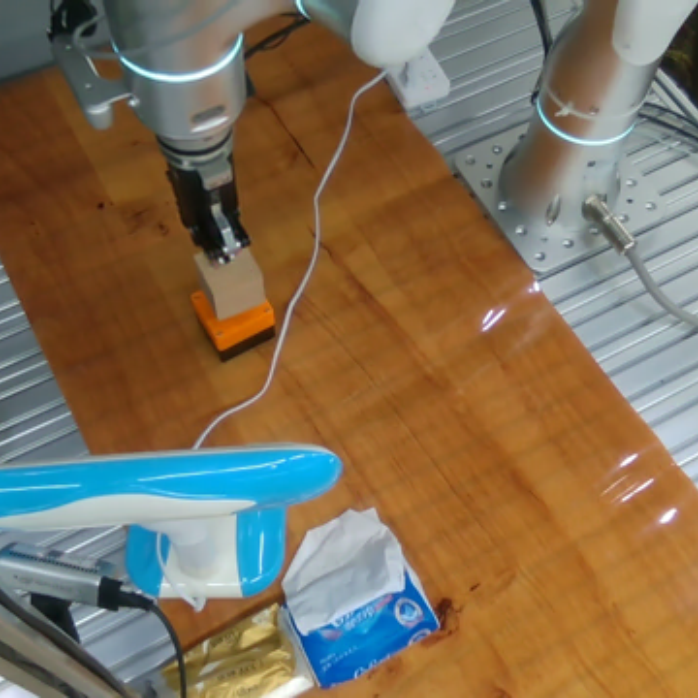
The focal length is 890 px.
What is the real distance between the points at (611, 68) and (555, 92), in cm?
8.6
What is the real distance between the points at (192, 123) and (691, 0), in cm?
54.5
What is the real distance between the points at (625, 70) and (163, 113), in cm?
53.2
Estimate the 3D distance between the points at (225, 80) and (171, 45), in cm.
6.5
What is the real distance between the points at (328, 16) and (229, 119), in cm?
13.9
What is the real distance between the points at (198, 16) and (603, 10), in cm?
47.4
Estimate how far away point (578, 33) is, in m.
0.976
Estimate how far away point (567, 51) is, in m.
1.003
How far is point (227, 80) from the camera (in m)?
0.709
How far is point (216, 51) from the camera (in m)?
0.673
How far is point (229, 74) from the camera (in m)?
0.707
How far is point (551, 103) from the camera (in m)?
1.066
